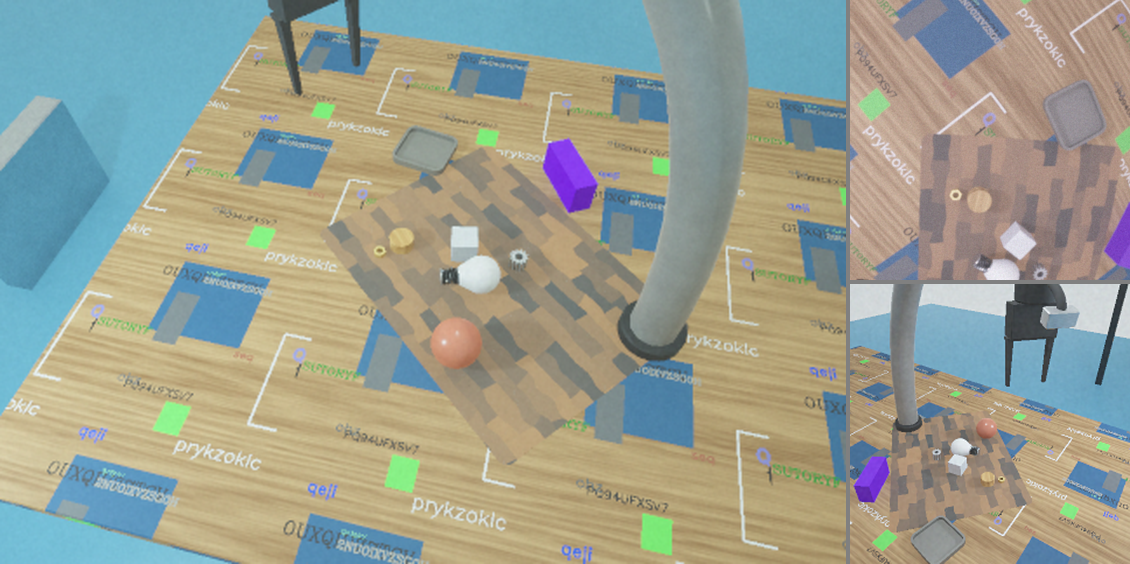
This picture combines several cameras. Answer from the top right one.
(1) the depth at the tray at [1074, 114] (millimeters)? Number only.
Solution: 460
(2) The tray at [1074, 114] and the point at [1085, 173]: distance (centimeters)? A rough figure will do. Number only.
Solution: 10
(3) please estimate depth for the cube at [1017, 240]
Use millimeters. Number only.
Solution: 434
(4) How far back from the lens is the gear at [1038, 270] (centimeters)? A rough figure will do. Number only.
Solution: 47
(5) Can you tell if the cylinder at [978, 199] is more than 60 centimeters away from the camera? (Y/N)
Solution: N
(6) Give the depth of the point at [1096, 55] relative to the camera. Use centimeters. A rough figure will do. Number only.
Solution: 46
